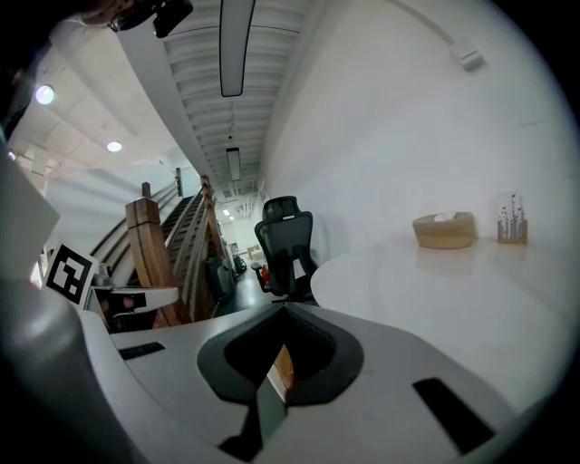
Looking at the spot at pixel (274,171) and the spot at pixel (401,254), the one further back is the spot at pixel (274,171).
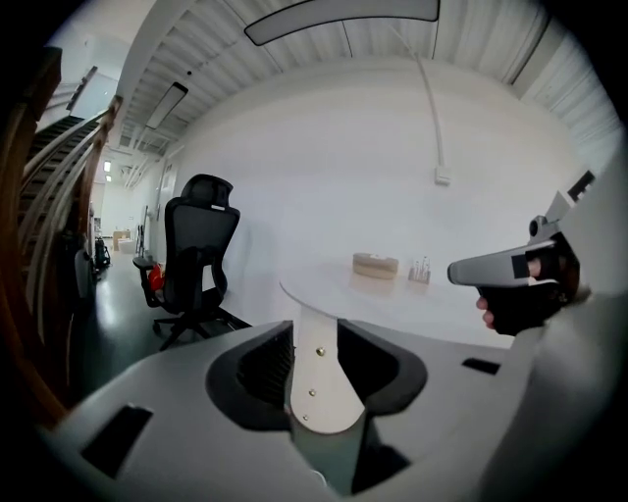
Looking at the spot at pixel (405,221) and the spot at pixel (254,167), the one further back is the spot at pixel (254,167).
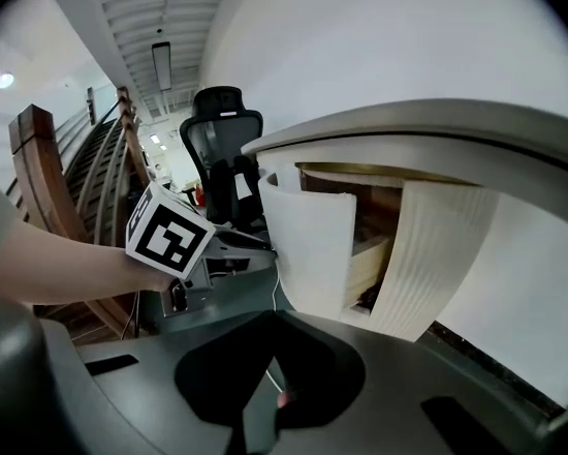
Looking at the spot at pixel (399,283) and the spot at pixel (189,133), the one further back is the spot at pixel (189,133).
